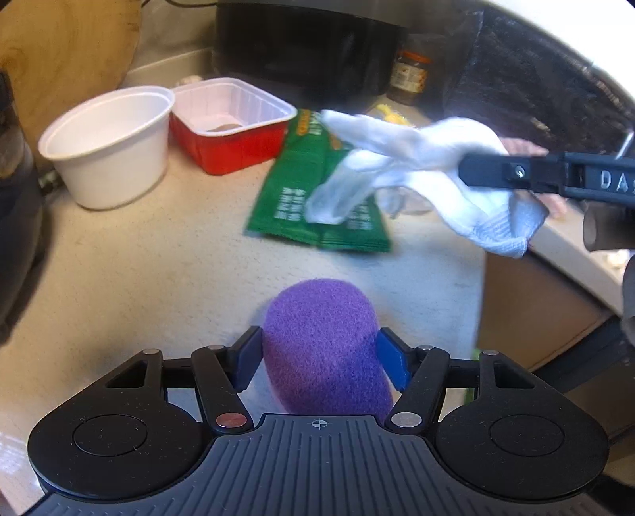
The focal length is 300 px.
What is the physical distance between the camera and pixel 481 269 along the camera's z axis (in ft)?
0.86

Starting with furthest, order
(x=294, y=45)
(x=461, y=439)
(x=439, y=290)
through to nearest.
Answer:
(x=294, y=45) > (x=439, y=290) > (x=461, y=439)

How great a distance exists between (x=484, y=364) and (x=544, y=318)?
0.56m

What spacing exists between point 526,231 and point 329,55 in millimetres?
360

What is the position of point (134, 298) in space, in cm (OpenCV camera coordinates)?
(-13.3, 2.7, 18.6)

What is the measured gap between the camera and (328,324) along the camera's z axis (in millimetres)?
137

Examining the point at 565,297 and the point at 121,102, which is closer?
the point at 121,102

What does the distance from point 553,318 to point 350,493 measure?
61.8 cm

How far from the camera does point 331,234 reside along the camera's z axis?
238 mm

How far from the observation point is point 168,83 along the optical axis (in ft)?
1.49

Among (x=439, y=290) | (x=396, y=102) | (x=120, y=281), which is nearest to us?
(x=120, y=281)

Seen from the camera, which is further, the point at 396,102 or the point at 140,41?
the point at 396,102

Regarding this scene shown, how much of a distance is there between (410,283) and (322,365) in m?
0.14

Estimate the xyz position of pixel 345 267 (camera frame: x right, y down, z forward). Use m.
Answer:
(0.022, 0.005, 0.237)

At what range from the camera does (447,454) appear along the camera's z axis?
0.154 ft

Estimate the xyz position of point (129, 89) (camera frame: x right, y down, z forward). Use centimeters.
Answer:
(-21.4, -19.5, 24.8)

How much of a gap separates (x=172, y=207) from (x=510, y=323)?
616 mm

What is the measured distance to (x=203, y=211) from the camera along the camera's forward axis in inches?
9.96

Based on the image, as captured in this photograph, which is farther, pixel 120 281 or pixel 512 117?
pixel 512 117

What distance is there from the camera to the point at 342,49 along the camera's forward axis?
0.34m

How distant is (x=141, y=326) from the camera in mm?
175

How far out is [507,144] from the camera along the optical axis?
40.4 centimetres

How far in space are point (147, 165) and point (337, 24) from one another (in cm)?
30.5
